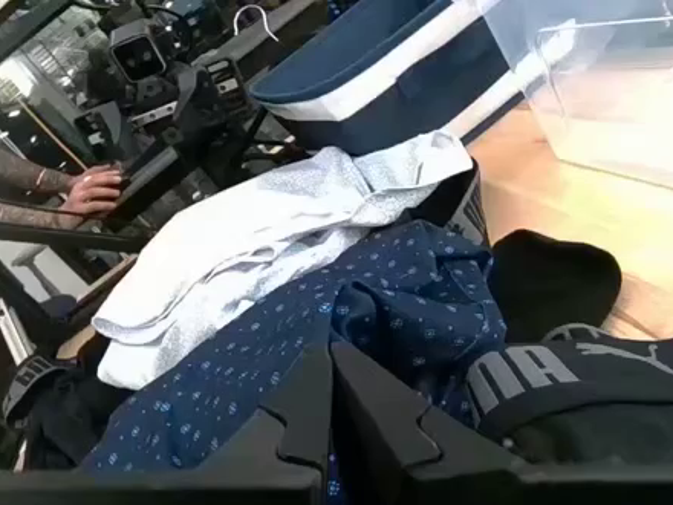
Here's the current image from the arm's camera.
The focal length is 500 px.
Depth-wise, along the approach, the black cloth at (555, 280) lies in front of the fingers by 160 millimeters.
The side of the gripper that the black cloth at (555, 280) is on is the right.
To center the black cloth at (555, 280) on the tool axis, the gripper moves 138 millimeters to the right and 43 millimeters down.
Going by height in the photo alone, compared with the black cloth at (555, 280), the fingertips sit lower.
